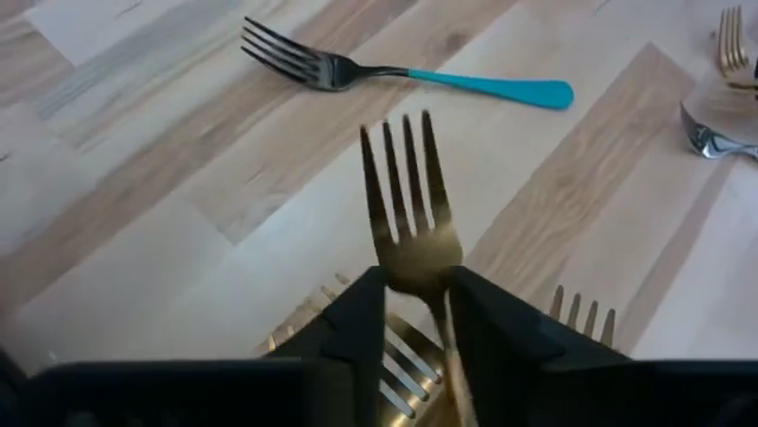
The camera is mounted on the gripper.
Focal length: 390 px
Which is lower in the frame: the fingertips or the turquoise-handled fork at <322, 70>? In the frame, the fingertips appear lower than the turquoise-handled fork at <322, 70>.
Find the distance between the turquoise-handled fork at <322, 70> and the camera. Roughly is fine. About 23 cm from the camera.
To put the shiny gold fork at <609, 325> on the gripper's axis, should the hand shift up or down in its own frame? In the gripper's frame, the vertical direction toward the shiny gold fork at <609, 325> is down.
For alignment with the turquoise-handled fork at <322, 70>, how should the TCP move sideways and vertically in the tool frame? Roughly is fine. Move 5 cm to the left and 6 cm up to align with the turquoise-handled fork at <322, 70>.
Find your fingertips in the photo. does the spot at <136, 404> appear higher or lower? In the photo, the spot at <136, 404> appears lower than the fingertips.
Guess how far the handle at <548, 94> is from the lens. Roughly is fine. The handle at <548, 94> sits about 25 cm away.
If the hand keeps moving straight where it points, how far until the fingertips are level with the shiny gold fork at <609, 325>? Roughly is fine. 9 cm forward.
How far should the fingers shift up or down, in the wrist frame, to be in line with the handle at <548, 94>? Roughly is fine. Shift 5 cm up to line up.
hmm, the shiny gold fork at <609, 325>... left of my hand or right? Easy: right.
